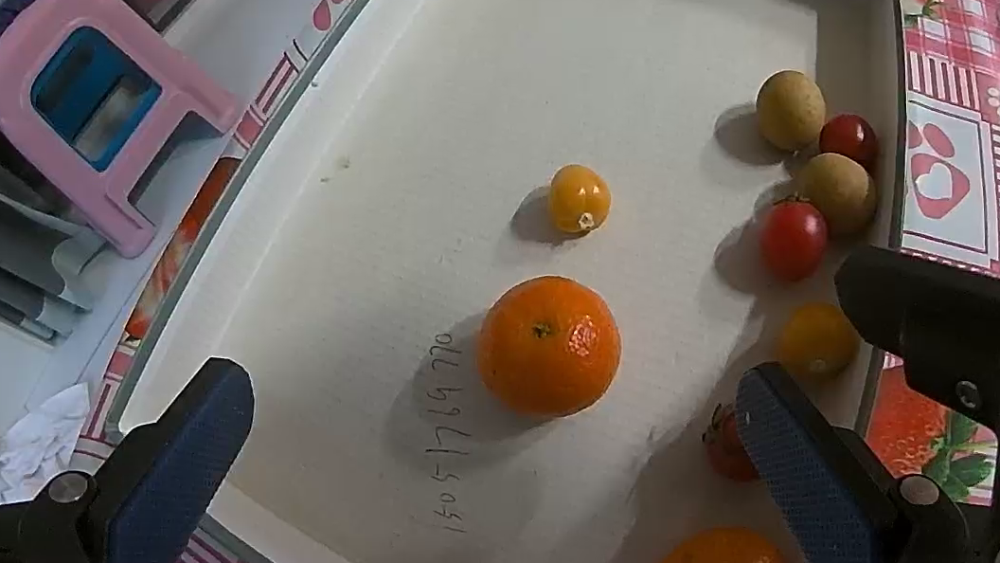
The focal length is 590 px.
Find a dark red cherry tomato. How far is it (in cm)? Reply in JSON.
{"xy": [848, 138], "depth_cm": 17.3}
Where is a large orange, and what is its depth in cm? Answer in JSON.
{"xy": [548, 345], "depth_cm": 14.5}
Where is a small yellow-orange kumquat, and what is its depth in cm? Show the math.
Location: (579, 198)
Edge pixels: (579, 164), (579, 236)
Size in pixels = 236 - 164 = 72 px
Actual size ~ 2.3 cm
Depth = focal length * actual size / size in pixels = 590 * 2.3 / 72 = 18.8 cm
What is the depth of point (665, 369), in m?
0.168
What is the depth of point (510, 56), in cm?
24.1
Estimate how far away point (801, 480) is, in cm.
7.2
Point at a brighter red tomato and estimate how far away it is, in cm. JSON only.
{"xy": [792, 241], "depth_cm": 16.0}
